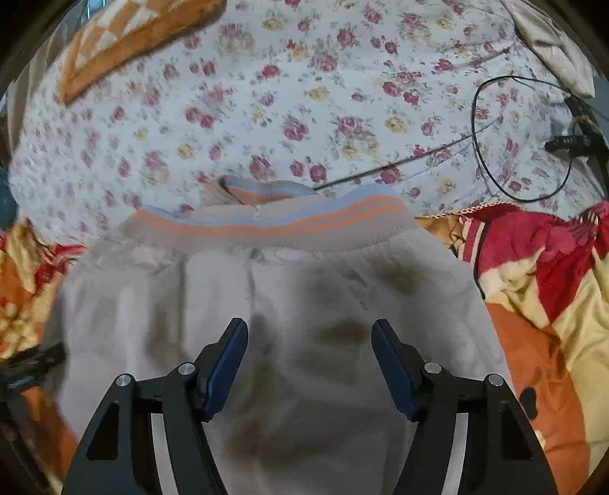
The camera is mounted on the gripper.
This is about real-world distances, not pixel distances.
From the spot at pixel [227, 253] to the spot at pixel [412, 304] it is 14 cm.
The z-distance from the camera to the spot at pixel [412, 304] is 13 cm.
The spot at pixel [393, 314] and the spot at pixel [341, 131] are 20 cm apart.
A string stretched from the spot at pixel [250, 438] to the spot at pixel [352, 404] would measure 5 cm.
Comparing the spot at pixel [227, 253] with the spot at pixel [486, 174], the nearer to the camera is the spot at pixel [227, 253].
Comparing how far the spot at pixel [352, 404] and the spot at pixel [393, 314] are from the camera, the nearer is the spot at pixel [352, 404].
